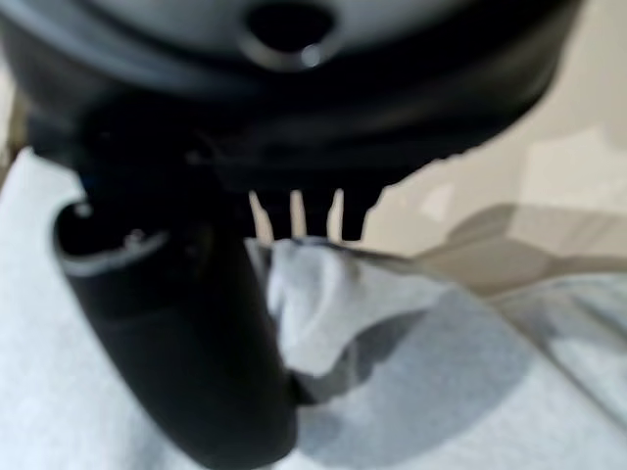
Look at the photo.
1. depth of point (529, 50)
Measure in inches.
2.0 inches.
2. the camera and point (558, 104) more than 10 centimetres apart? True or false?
True.
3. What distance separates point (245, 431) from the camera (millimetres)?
96 millimetres.
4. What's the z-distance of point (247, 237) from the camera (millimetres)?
109 millimetres.
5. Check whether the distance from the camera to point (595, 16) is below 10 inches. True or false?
True.
